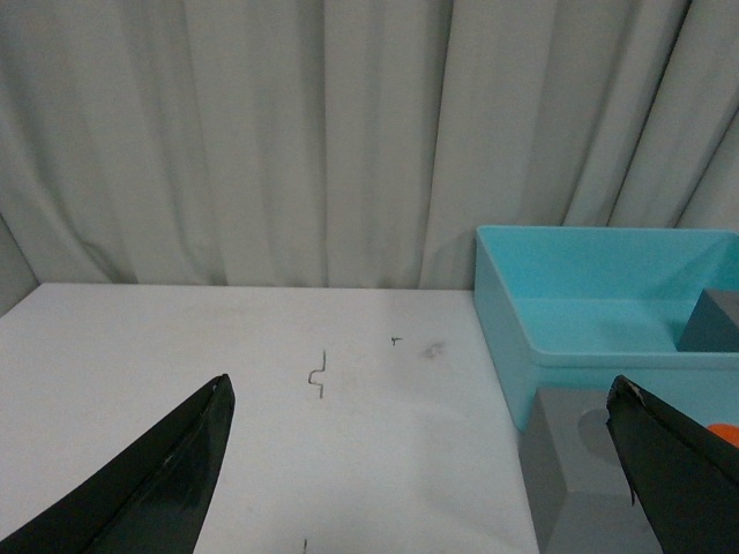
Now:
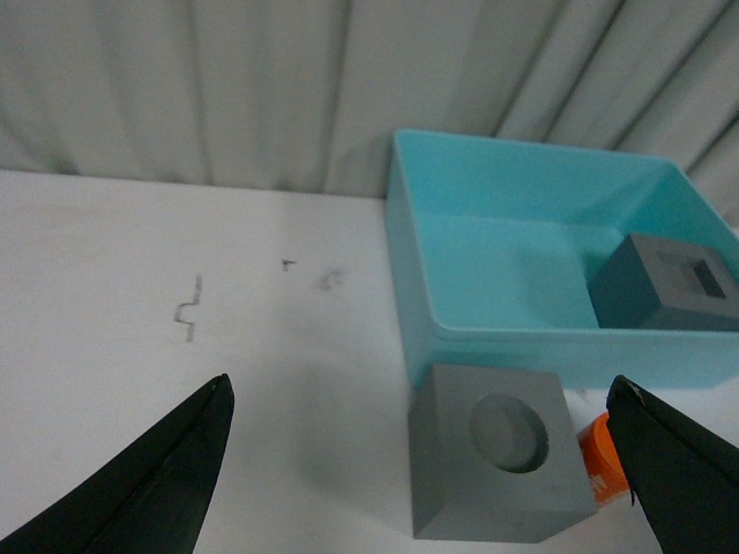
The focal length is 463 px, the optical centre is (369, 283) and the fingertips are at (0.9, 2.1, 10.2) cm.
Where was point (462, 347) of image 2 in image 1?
[562, 376]
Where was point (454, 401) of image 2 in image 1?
[561, 414]
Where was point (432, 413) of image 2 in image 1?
[543, 427]
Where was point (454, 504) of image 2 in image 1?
[574, 502]
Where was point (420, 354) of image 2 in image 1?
[524, 390]
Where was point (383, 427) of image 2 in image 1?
[497, 465]
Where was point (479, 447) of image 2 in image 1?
[590, 449]
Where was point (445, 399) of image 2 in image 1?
[552, 414]
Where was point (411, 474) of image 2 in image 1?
[529, 503]
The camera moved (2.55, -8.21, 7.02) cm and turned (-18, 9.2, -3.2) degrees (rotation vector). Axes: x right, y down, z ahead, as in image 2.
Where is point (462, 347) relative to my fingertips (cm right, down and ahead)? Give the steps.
Same point in image 1: (562, 376)
Lens distortion: small
Without the rotation = (562, 376) rotated by (18, -9.2, 3.2) degrees = (476, 236)
Parallax in y = 236 - 347 = -111 px
Pixels from centre = 236 - 283 = -47 px
Depth = (focal length × move down - pixels from centre × move ahead) / parallax = (463 × (-8.21) - (-47) × 7.02) / (-111) = (-3801.23 - (-329.94)) / (-111) = -3471.29 / (-111) = 31.3 cm
Right of the camera = (x - centre x) × depth / focal length = (462 - 369) × 31.3 / 463 = 6.3 cm
Down from the camera = (y - centre y) × depth / focal length = (347 - 283) × 31.3 / 463 = 4.3 cm
From the fingertips = (right, down, depth) - fingertips = (6.3, 4.3, 31.3) - (0.9, 2.1, 10.2) = (5.4, 2.2, 21.1) cm
Between the fingers? no
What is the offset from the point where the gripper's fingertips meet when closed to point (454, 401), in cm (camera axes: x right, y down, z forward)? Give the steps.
Same point in image 1: (561, 414)
Lens distortion: small
Without the rotation = (561, 414) rotated by (18, -9.2, 3.2) degrees = (470, 270)
Parallax in y = 270 - 401 = -131 px
Pixels from centre = 270 - 283 = -13 px
Depth = (focal length × move down - pixels from centre × move ahead) / parallax = (463 × (-8.21) - (-13) × 7.02) / (-131) = (-3801.23 - (-91.26)) / (-131) = -3709.97 / (-131) = 28.3 cm
Right of the camera = (x - centre x) × depth / focal length = (454 - 369) × 28.3 / 463 = 5.2 cm
Down from the camera = (y - centre y) × depth / focal length = (401 - 283) × 28.3 / 463 = 7.2 cm
From the fingertips = (right, down, depth) - fingertips = (5.2, 7.2, 28.3) - (0.9, 2.1, 10.2) = (4.3, 5.1, 18.1) cm
Between the fingers? no
